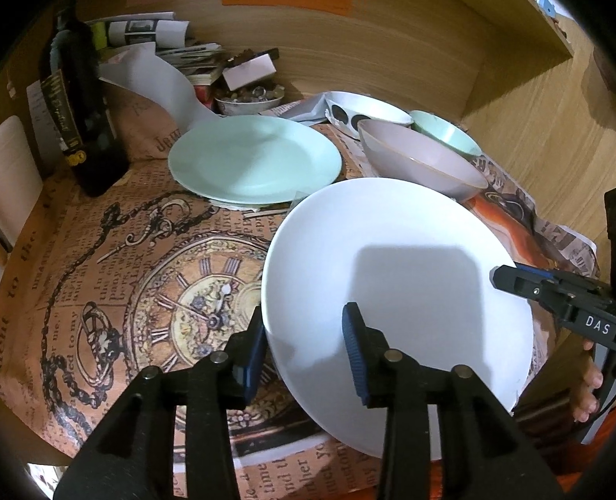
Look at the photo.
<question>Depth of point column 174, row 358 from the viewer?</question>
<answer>Approximately 10.8 centimetres</answer>
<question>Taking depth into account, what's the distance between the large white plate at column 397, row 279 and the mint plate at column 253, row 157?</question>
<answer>Approximately 18.9 centimetres</answer>
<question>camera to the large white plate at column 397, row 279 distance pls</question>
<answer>Approximately 16.2 centimetres</answer>
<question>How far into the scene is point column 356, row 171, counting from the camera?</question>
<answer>Approximately 25.6 centimetres</answer>
